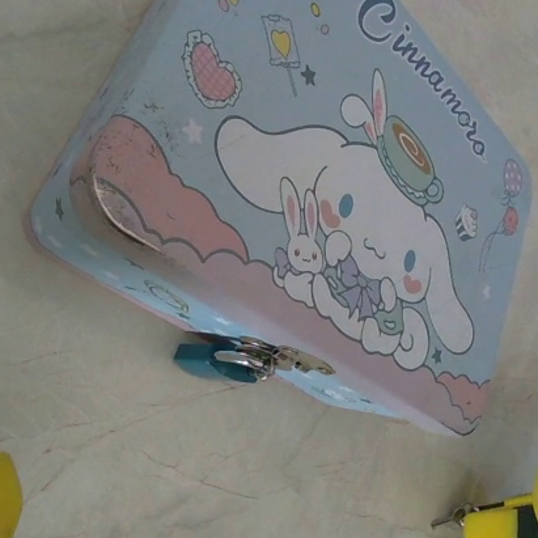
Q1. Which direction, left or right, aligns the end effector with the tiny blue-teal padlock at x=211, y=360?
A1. Left.

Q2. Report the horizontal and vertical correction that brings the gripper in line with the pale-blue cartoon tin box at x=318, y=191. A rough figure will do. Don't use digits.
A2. One inch right / one inch up.

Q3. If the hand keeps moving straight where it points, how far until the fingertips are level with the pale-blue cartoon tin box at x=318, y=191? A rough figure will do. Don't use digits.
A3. Three inches.

